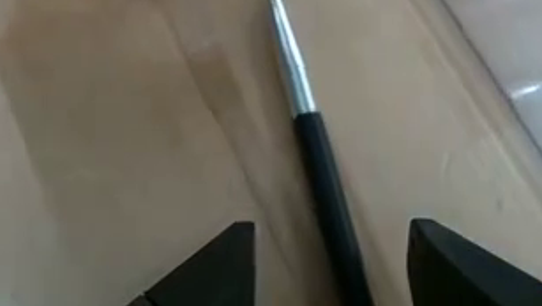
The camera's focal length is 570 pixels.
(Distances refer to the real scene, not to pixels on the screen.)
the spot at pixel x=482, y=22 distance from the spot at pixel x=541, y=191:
5 centimetres
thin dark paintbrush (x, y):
x=320, y=177
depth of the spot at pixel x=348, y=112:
13 centimetres
